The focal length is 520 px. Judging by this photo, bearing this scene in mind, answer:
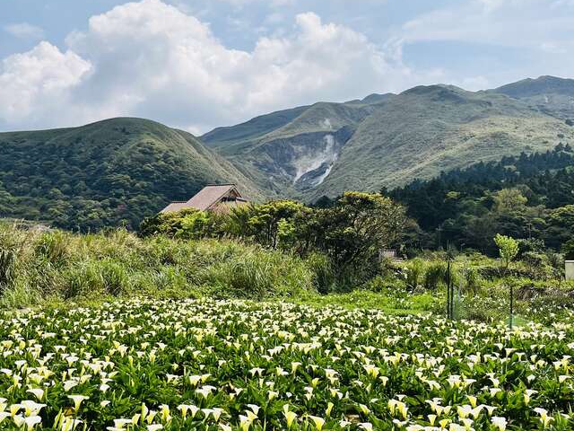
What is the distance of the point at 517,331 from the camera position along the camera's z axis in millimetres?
7656

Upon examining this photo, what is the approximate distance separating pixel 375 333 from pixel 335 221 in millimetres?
11544

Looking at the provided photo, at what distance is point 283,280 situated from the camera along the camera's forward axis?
1478 centimetres

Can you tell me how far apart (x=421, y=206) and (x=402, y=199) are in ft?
10.2

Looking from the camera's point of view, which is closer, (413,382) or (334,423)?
(334,423)

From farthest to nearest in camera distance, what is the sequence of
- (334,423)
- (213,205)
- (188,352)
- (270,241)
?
(213,205), (270,241), (188,352), (334,423)

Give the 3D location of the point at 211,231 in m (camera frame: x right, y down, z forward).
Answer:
(-3.93, 0.83, 26.64)

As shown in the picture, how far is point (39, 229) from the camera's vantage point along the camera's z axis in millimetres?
12891

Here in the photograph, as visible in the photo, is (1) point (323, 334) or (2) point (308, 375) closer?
(2) point (308, 375)

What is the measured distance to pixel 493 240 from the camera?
134ft

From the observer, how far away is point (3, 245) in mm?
10782

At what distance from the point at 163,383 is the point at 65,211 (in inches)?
2406

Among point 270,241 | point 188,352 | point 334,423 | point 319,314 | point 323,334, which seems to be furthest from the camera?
point 270,241

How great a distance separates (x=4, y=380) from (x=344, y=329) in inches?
183

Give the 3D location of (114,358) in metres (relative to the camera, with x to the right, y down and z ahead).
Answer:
(-1.68, 1.40, 4.97)

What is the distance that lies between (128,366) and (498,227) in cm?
4174

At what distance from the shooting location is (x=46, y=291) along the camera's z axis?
1119cm

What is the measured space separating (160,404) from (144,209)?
62.2 meters

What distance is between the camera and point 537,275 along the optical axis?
77.2 feet

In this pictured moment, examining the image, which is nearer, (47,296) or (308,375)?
(308,375)

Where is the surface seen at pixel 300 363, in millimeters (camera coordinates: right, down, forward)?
(126, 1408, 4960)

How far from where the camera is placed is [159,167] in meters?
77.9

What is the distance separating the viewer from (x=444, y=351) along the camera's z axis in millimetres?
5947
